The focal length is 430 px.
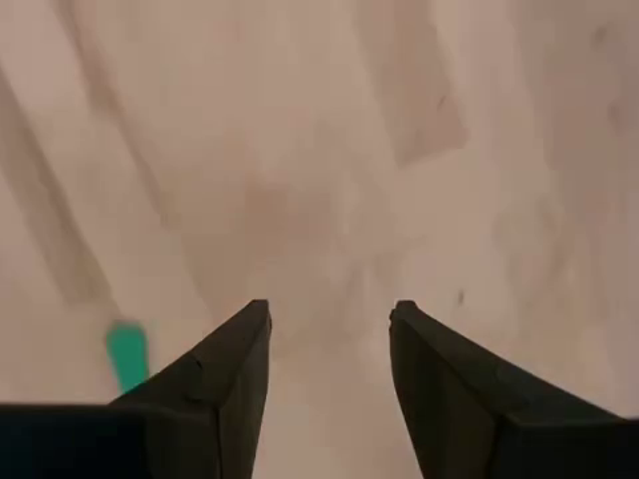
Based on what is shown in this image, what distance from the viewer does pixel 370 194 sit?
0.872 ft

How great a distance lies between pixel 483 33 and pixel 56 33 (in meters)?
0.245

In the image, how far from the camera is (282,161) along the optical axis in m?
0.254

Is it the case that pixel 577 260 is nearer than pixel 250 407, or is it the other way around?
pixel 250 407

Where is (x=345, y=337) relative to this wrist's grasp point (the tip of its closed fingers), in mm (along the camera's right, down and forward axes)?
(13, 44, 169)

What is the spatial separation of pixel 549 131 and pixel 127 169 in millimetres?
260

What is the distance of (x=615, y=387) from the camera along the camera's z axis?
0.319m

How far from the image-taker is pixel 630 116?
287mm

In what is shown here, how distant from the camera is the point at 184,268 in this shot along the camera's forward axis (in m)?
0.253

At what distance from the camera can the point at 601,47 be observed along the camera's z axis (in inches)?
10.87

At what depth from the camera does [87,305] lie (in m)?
0.247

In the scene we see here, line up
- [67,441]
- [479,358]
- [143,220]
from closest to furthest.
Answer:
[67,441] < [479,358] < [143,220]

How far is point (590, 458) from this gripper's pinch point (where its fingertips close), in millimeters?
68

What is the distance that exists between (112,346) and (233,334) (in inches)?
8.32

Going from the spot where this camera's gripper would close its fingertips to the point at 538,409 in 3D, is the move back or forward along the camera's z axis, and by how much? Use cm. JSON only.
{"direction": "back", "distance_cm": 5.1}

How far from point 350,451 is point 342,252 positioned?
139mm

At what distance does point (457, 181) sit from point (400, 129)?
0.049 meters

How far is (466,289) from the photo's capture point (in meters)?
0.287

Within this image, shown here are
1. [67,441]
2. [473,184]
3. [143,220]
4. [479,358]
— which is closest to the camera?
[67,441]

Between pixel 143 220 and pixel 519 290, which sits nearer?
pixel 143 220

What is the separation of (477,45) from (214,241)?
0.196 metres

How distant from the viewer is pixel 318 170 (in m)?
0.258

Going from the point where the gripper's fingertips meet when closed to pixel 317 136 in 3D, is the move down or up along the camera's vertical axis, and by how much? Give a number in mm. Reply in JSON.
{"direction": "up", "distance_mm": 80}

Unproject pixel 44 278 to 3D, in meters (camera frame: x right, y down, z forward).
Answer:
(-0.163, 0.023, 0.240)

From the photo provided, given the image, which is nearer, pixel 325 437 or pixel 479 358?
pixel 479 358

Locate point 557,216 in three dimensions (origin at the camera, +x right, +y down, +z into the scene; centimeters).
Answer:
(15.4, -1.5, 28.9)

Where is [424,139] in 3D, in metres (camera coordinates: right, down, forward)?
(0.063, -0.061, 0.266)
